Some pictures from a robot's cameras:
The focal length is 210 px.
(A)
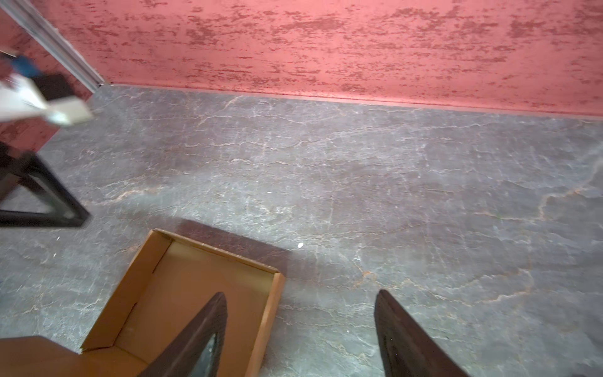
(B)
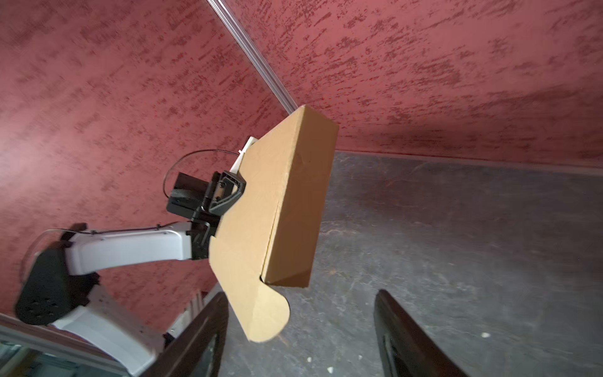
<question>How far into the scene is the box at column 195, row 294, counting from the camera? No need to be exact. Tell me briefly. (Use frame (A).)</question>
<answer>Somewhere near 29 cm.</answer>
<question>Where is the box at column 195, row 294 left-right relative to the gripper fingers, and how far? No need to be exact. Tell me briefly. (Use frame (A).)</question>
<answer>That's 14 cm left.</answer>
